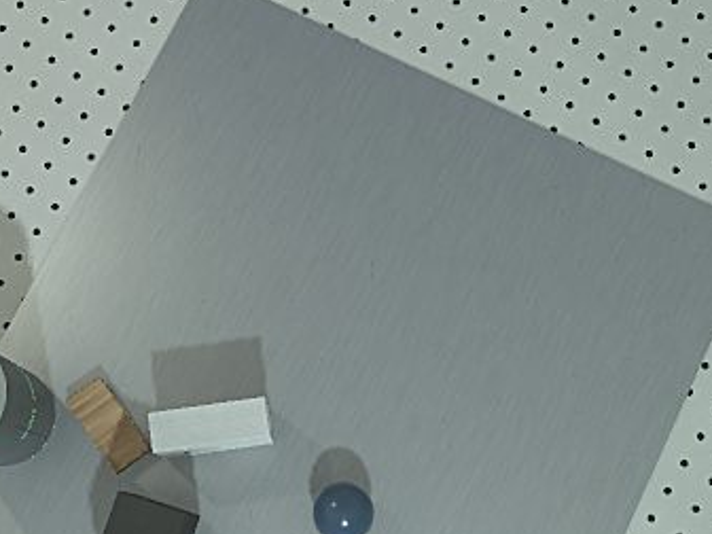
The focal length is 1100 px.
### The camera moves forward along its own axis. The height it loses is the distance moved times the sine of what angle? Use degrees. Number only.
76

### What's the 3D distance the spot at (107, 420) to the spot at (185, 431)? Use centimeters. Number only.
7

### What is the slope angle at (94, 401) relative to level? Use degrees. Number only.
0

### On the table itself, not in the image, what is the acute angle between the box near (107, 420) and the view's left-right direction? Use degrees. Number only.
54

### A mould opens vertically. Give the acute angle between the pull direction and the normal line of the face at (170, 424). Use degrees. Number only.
0

